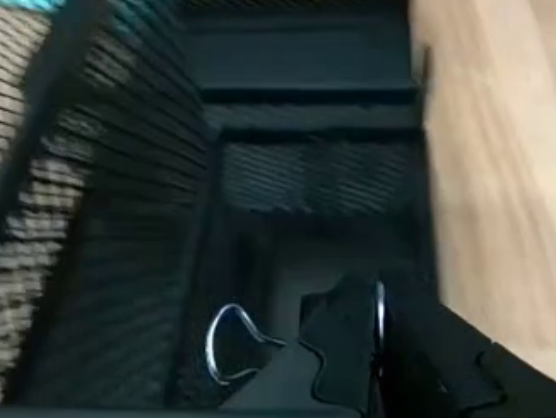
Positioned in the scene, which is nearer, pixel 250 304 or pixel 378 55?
pixel 250 304

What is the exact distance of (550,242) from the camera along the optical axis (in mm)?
157

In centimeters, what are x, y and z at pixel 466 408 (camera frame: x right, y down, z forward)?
(2.0, 2.1, 5.8)

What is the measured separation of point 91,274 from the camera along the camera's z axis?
0.535ft

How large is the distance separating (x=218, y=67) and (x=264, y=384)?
167mm

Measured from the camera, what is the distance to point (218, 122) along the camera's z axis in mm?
196

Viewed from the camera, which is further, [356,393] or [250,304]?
[250,304]

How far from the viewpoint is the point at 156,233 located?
0.558 ft

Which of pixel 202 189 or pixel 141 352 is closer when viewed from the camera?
pixel 141 352

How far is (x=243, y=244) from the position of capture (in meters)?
0.17

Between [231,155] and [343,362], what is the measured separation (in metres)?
0.13

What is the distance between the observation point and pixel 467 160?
178 mm

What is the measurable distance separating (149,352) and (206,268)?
2.8 cm

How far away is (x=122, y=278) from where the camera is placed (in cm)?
16.2

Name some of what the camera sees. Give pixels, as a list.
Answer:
- small black binder clip (308,307)

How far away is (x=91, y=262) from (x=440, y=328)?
11.7cm

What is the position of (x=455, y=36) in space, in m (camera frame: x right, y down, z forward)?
(0.070, -0.068, 0.213)

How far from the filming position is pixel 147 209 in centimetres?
17.4
